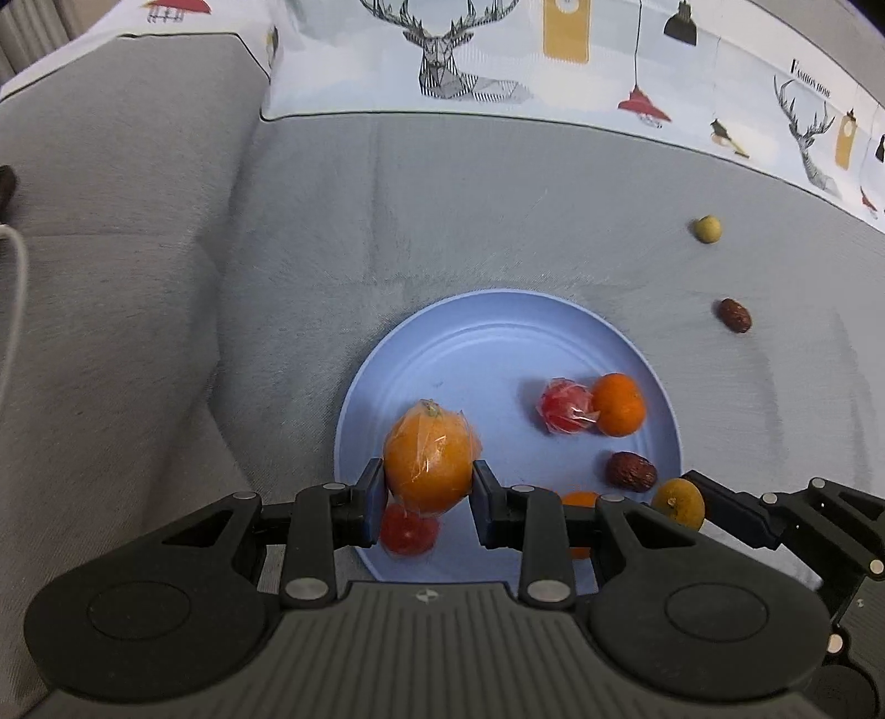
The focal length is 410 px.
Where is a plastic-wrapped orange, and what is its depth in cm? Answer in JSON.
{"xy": [430, 462], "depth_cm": 13.3}
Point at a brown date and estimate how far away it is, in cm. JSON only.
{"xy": [631, 472], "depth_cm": 21.3}
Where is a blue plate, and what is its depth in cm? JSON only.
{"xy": [493, 332], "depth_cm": 25.0}
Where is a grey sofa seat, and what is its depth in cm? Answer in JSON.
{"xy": [443, 222], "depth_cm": 29.7}
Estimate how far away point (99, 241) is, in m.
0.13
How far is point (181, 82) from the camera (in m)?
0.18
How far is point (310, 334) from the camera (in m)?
0.25
